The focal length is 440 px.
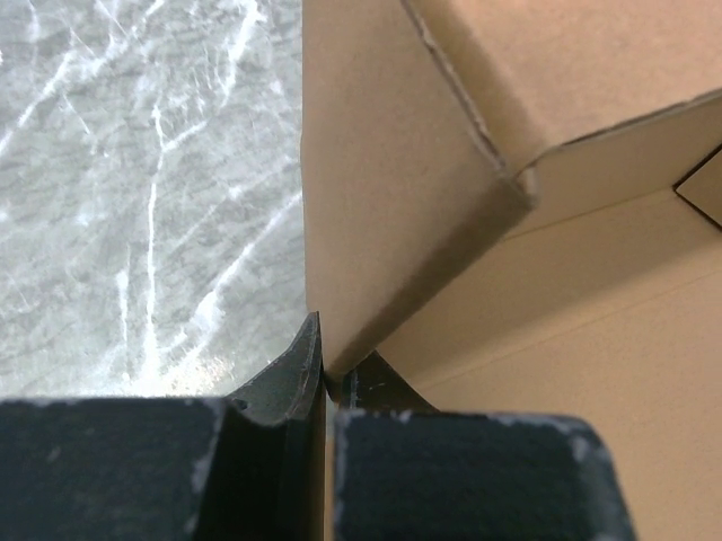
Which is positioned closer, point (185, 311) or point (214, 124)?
point (185, 311)

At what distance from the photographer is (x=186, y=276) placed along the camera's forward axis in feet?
0.725

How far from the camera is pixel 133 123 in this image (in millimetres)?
240

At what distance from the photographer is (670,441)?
22.1 cm

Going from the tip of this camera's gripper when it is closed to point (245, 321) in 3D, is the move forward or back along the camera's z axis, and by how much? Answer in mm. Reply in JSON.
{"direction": "forward", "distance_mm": 71}

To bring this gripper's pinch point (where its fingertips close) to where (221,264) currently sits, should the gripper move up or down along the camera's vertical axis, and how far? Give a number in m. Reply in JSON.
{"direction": "up", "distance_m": 0.022}

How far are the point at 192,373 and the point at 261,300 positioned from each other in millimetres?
48

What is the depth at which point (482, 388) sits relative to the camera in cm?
21.4

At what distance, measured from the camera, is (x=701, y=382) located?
230 mm

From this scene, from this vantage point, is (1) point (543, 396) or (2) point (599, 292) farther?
(2) point (599, 292)

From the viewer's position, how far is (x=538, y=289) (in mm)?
235

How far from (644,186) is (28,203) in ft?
1.081

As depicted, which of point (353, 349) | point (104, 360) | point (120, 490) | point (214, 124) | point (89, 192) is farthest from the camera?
point (214, 124)

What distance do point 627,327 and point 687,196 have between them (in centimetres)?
9.4

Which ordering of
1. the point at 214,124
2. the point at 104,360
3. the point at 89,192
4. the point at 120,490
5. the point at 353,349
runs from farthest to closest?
the point at 214,124 > the point at 89,192 > the point at 104,360 > the point at 353,349 > the point at 120,490

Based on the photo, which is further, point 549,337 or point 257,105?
point 257,105

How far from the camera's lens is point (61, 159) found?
0.226 metres

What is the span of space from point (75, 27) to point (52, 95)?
1.87 inches

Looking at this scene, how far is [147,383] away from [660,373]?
0.258 metres

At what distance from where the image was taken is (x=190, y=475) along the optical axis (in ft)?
0.104

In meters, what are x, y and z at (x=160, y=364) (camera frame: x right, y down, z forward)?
(-0.093, 0.043, 0.206)

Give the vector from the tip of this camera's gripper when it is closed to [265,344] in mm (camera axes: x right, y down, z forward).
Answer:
(-41, 17, 70)

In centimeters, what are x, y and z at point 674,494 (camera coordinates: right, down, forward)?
(15.5, 10.9, 21.5)

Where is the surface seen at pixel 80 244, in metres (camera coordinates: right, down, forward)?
(-0.137, -0.014, 0.215)

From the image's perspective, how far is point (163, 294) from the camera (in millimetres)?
216

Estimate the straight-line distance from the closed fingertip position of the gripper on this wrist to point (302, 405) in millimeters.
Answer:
73

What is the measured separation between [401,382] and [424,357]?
12.9 cm
